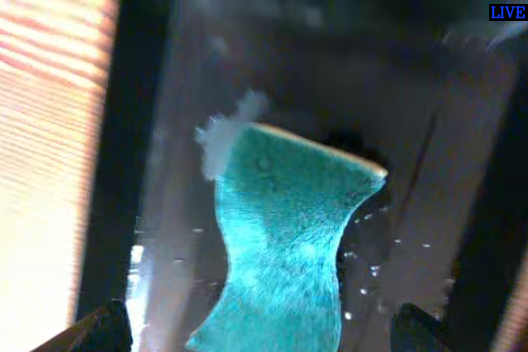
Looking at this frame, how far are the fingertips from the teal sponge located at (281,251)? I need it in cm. roughly 6.4 centimeters
